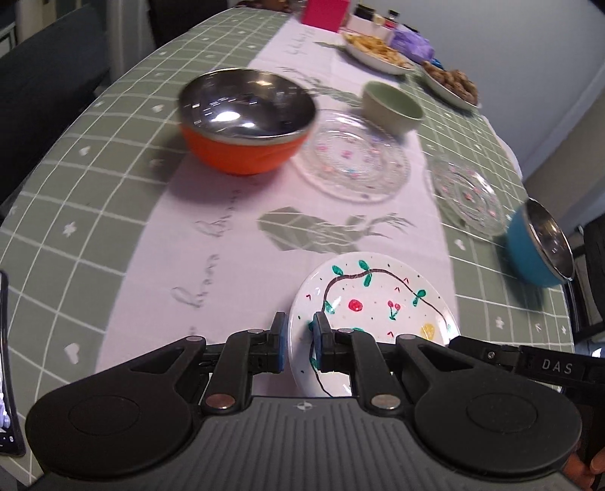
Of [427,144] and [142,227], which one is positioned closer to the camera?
[142,227]

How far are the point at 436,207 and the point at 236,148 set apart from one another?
0.803ft

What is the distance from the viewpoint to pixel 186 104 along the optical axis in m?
0.202

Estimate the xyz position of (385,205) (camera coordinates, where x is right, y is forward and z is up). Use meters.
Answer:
(0.087, 0.288, 0.050)

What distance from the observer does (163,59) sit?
35.0 centimetres

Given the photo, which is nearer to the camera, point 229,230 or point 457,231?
point 229,230

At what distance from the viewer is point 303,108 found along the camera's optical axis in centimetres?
23.9

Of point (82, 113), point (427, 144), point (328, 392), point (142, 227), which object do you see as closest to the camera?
point (328, 392)

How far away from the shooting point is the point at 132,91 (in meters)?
0.289

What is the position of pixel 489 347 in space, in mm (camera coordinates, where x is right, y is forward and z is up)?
(107, 130, -55)

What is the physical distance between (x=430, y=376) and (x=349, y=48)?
63.6 centimetres

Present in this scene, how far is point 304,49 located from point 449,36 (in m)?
0.727

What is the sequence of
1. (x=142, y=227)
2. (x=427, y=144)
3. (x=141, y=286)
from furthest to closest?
(x=427, y=144) → (x=142, y=227) → (x=141, y=286)

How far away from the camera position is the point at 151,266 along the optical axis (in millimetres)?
190

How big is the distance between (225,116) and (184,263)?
0.146 meters

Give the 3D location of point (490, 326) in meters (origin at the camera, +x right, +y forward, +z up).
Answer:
(0.201, 0.247, -0.079)

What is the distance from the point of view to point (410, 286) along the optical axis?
207mm

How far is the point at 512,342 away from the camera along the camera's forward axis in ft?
0.802

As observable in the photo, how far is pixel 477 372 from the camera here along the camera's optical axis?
0.209 ft

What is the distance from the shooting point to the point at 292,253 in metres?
0.227

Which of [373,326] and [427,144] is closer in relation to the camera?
[373,326]

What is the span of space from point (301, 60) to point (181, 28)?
32.9cm

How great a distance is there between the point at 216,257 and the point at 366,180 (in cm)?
18.5
